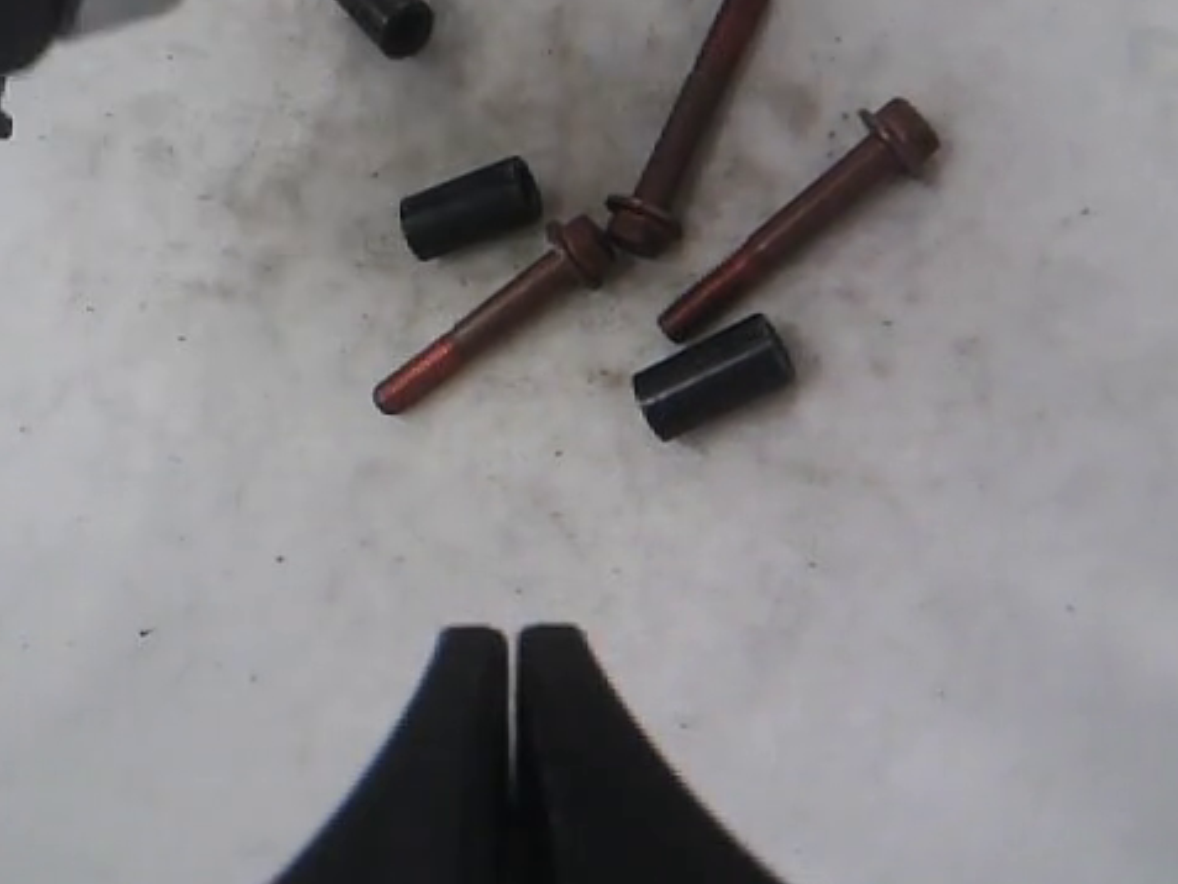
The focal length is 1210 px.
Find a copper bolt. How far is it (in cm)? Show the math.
Location: (900, 141)
Edges: (706, 330), (919, 114)
Size in the image = sqrt((919 - 706)**2 + (330 - 114)**2) = 303 px
Physical size ~ 6.8 cm
Depth = focal length * physical size / size in the image = 1210 * 6.8 / 303 = 27.2 cm
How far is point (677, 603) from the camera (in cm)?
28.6
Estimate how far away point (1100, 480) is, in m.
0.255
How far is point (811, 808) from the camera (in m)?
0.267
